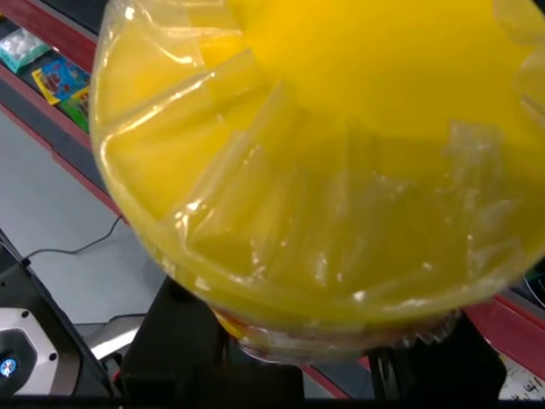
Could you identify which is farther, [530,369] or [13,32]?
[13,32]

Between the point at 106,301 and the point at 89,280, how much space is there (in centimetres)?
10.1

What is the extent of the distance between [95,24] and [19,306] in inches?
12.66

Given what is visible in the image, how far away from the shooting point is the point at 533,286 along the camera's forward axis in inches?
9.33

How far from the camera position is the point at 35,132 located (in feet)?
4.515

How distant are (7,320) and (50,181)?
44.24 inches

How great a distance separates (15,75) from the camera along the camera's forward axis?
919mm

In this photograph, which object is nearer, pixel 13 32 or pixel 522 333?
pixel 522 333

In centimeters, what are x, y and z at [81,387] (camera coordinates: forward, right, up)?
(38.3, -20.2, -19.4)

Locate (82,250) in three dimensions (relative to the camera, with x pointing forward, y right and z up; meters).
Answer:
(1.248, -0.653, -0.158)

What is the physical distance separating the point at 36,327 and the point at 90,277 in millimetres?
899

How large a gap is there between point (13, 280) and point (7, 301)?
0.024m

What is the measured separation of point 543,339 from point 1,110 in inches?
71.55

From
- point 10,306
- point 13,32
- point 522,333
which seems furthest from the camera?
point 13,32

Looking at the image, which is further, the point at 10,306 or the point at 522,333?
the point at 10,306

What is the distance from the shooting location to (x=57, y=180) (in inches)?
53.14

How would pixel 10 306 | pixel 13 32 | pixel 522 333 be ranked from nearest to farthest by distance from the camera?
1. pixel 522 333
2. pixel 10 306
3. pixel 13 32

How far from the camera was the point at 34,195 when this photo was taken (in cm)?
133.3

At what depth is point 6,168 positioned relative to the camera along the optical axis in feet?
4.541

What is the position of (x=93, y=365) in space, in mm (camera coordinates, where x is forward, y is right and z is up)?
(399, -197, -177)

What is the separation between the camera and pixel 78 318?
116.6 cm

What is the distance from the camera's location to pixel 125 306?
1.165m

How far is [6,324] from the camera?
0.387m
